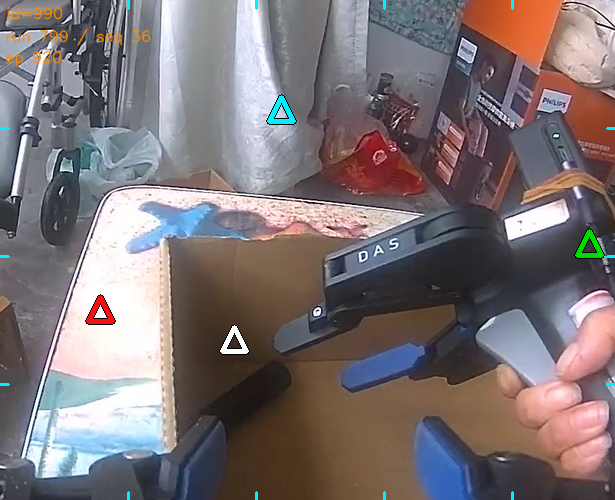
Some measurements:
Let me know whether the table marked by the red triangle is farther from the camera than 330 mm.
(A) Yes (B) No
A
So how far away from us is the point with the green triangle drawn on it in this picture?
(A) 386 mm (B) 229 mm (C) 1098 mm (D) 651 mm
B
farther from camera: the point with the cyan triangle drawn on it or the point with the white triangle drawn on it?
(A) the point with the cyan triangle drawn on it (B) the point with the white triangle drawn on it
A
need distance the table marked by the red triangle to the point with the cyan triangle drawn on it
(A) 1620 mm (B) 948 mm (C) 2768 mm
B
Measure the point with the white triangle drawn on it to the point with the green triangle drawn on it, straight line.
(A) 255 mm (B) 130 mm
A
